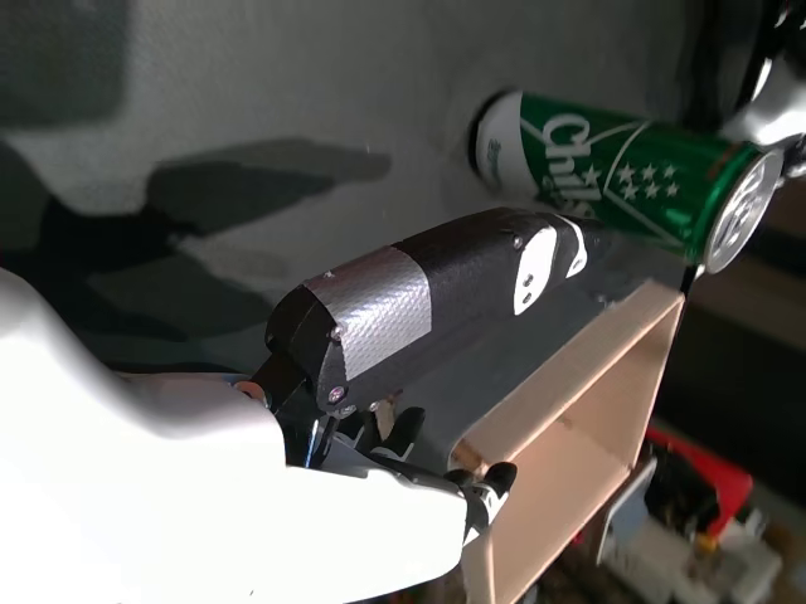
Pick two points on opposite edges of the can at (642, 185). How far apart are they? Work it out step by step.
Actual size ≈ 13.8 cm
Opposite edges: (471, 140), (761, 216)
Size in the image = √((761 - 471)² + (216 - 140)²) = 300 px
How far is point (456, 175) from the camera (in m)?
0.267
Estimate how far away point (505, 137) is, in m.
0.249
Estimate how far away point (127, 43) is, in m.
0.149
